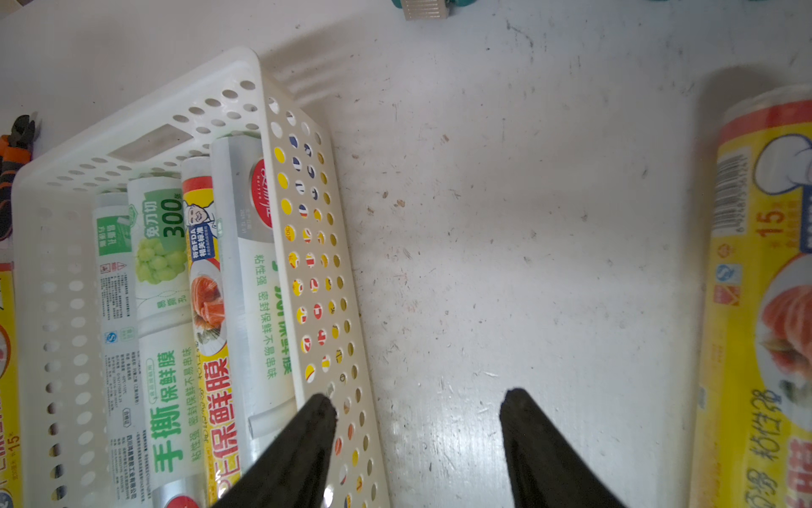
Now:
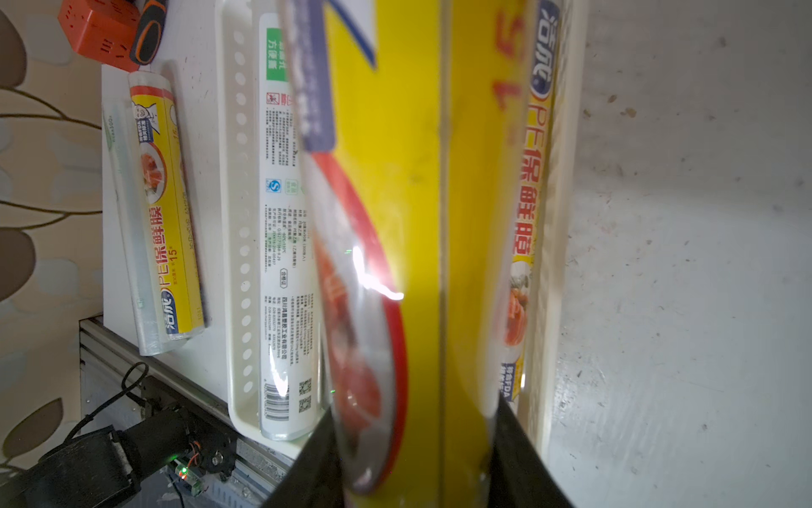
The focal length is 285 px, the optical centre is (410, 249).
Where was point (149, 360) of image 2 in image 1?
out of view
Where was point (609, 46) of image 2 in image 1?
[371, 155]
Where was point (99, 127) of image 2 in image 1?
out of view
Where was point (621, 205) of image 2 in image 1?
[416, 283]
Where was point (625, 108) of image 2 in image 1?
[396, 200]
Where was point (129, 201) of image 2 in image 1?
out of view
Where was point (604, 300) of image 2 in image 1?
[429, 379]
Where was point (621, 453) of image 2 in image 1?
out of view
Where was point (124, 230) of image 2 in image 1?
out of view
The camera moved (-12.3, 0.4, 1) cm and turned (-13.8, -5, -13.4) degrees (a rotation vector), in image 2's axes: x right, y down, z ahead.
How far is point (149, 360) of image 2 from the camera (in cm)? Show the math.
Same point in image 1: out of view, so can't triangulate
Depth by eye ≈ 43.5 cm
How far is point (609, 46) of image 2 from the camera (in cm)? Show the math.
Same point in image 1: (371, 155)
Lens distortion: small, but non-square pixels can throw off triangulation
Depth by eye ≈ 19.1 cm
